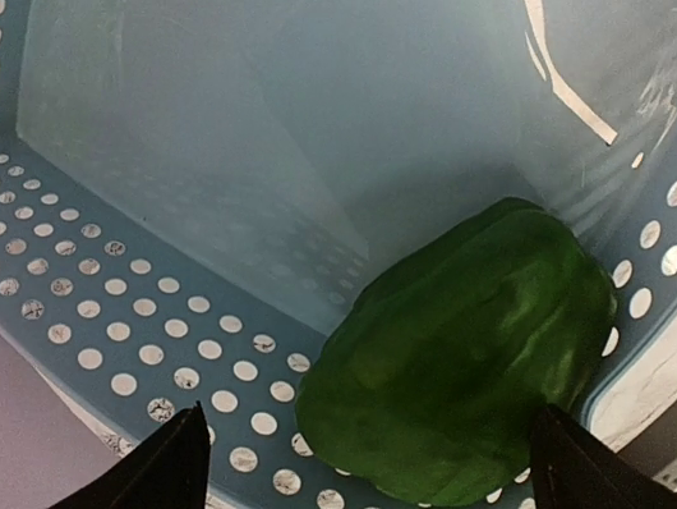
To center the gripper on the green pepper at <459, 356>, go left or right?
Right
Please estimate how far the basket at <77, 317> lies ahead of the gripper tips along its pointing axis.
1.4 inches
alignment move for the basket at <77, 317>?
Left by 4.0 inches / up by 0.0 inches
How far to go forward till I'm level with the green pepper at <459, 356>?
0.3 inches
